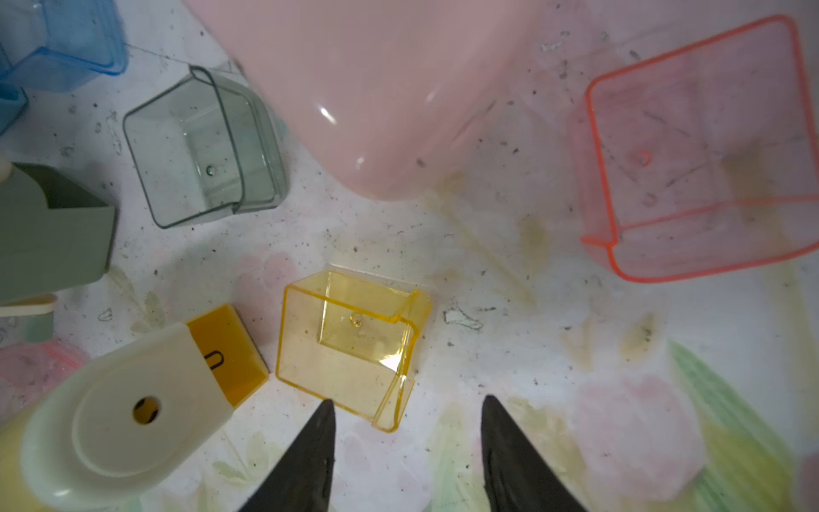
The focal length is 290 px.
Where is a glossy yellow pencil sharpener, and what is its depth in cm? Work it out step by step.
Position in the image: (123, 417)
Opposite edges: (88, 364), (163, 480)
Size in the image = sqrt((163 - 88)^2 + (480 - 364)^2) = 138 px
True size: about 4.6 cm
Distance = focal length * true size / size in the image = 290 * 4.6 / 138 = 9.7 cm
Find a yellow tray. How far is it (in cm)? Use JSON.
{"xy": [350, 350], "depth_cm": 15.3}
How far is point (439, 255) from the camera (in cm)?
13.4
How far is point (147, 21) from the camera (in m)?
0.149
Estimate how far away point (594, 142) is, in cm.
11.3
